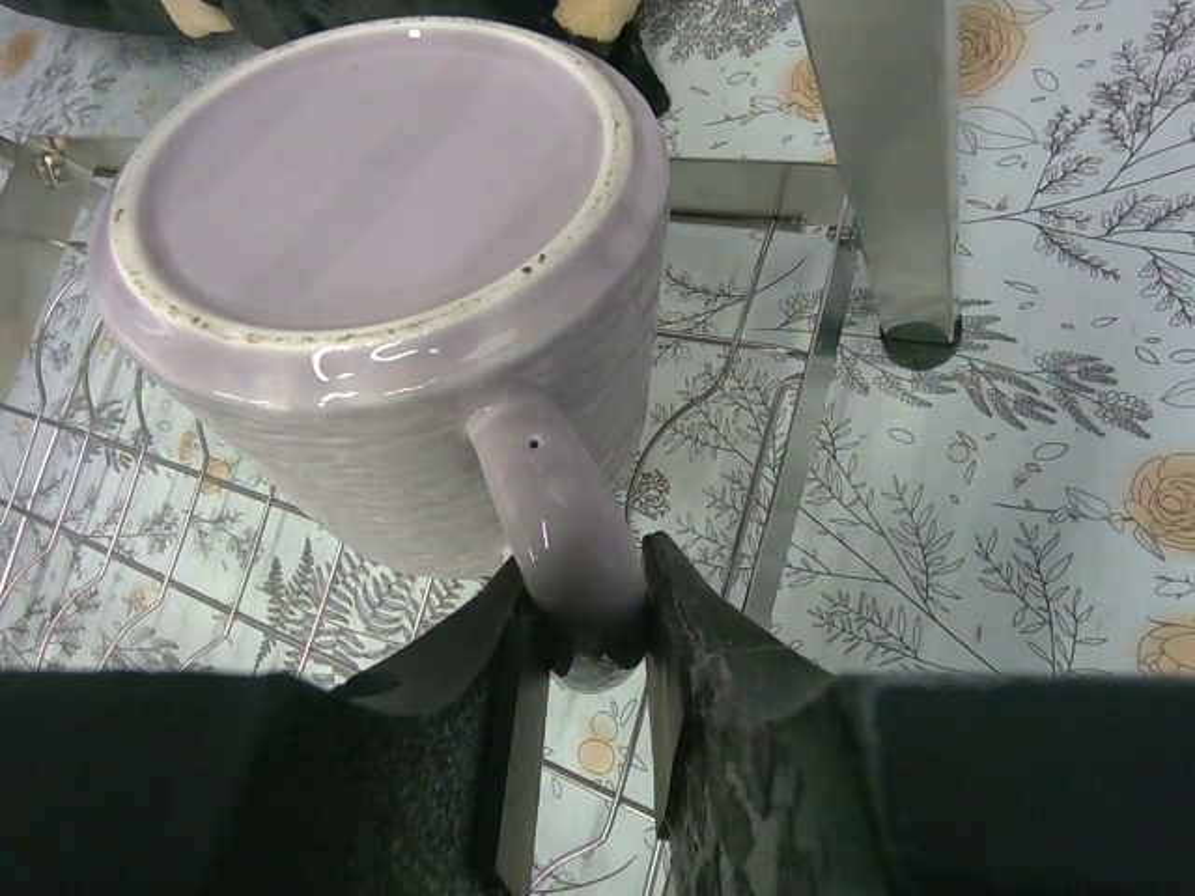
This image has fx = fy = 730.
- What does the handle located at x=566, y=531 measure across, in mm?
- I'd say 16 mm.
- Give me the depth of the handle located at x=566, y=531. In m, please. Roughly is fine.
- Its depth is about 0.10 m.
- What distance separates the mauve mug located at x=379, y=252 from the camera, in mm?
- About 112 mm from the camera.
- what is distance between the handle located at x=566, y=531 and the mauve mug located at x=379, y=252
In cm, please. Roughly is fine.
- The distance is about 5 cm.
